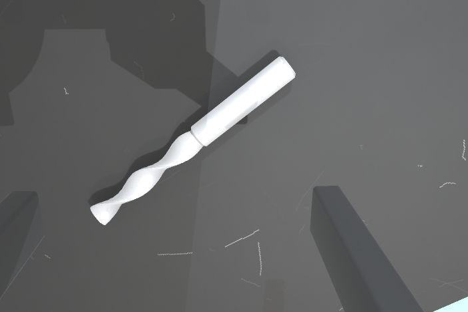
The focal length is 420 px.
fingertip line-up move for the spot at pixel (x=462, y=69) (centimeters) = 13 to the right, 4 up
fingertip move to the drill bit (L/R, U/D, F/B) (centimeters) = 1 to the right, 1 up, 6 forward
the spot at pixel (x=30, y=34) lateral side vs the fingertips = left
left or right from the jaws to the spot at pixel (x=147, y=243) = left
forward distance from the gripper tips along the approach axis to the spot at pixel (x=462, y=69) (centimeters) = 7
